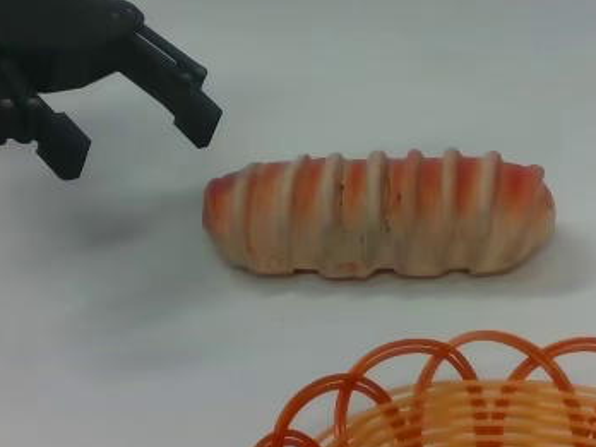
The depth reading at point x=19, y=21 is 39.6cm.
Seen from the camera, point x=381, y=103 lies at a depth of 59.7cm.
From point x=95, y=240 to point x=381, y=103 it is 19.8cm.
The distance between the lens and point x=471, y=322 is 39.4cm.
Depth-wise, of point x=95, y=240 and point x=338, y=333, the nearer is point x=338, y=333.
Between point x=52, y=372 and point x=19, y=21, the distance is 13.3cm.
